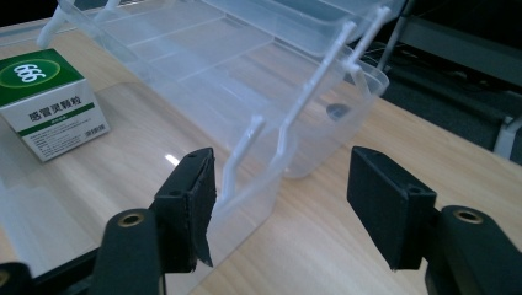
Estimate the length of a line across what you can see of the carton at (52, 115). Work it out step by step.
Actual size ~ 11.6 cm
Opposite edges: (24, 55), (69, 150)
Apparent size = sqrt((69 - 24)**2 + (150 - 55)**2) = 105 px
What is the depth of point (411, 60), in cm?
192.5
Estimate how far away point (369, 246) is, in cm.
26.6
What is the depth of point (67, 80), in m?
0.278
